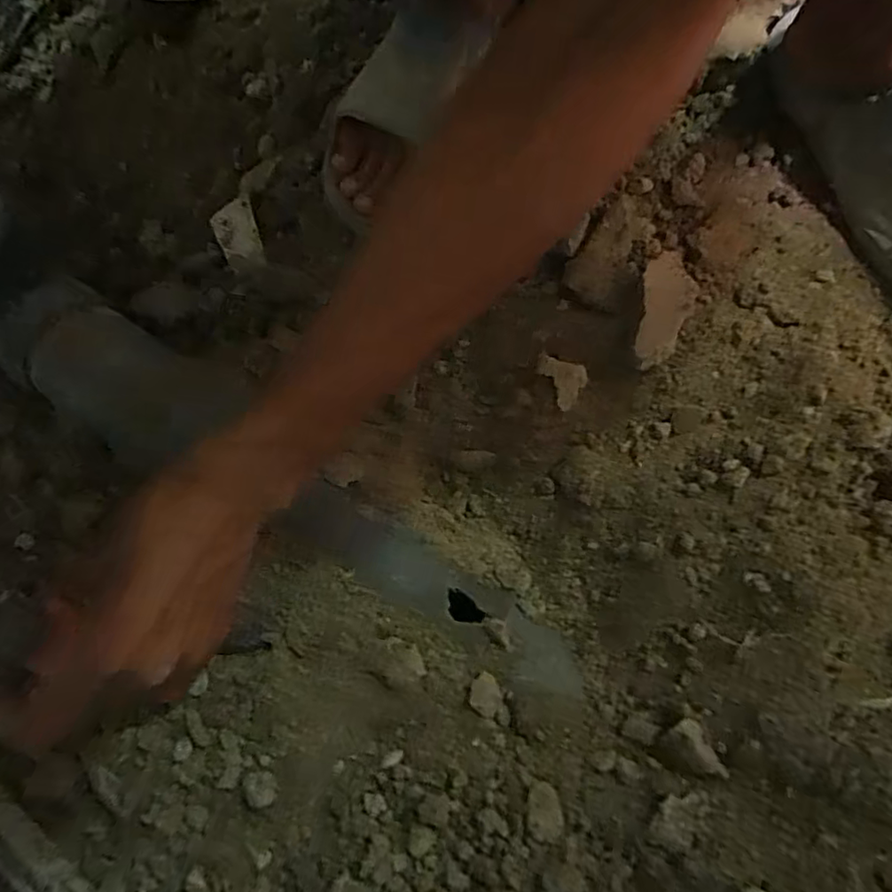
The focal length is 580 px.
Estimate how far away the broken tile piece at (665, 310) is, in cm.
36.6
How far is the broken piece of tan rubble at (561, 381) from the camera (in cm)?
38.7
